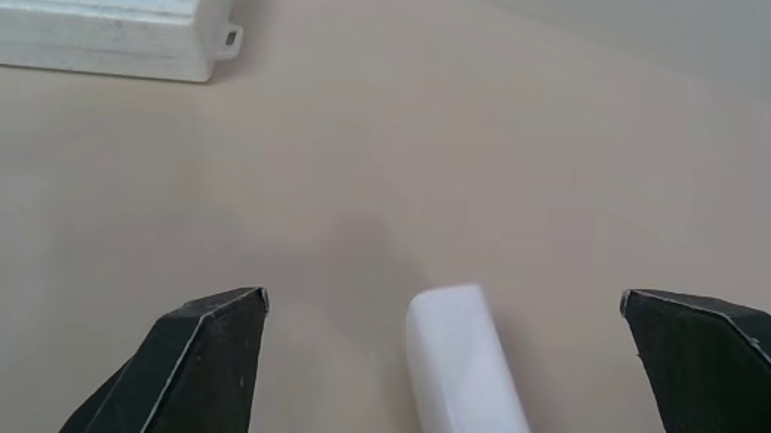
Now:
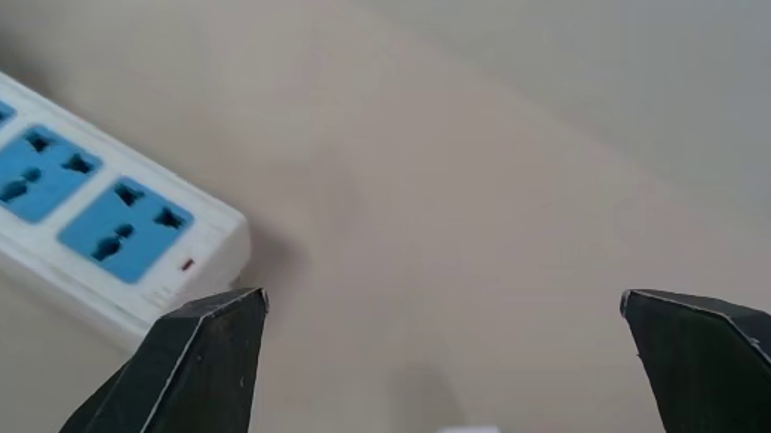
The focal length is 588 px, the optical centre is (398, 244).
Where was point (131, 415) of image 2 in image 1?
on the gripper
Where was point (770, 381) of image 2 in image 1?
on the gripper
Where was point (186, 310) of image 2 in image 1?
on the gripper
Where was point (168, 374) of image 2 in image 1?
on the gripper
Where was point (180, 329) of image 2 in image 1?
on the gripper
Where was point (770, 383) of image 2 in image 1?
on the gripper
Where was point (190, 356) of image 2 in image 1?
on the gripper
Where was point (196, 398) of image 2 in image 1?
on the gripper
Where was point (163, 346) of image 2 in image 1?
on the gripper
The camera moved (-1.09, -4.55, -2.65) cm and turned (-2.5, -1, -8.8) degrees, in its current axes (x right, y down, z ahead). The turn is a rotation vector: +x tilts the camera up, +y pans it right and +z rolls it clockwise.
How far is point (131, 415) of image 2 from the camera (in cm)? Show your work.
In image 1: it moves with the camera, so can't triangulate
Depth ≈ 6.1 cm
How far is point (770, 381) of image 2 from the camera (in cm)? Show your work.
In image 1: it moves with the camera, so can't triangulate
Depth ≈ 6.7 cm
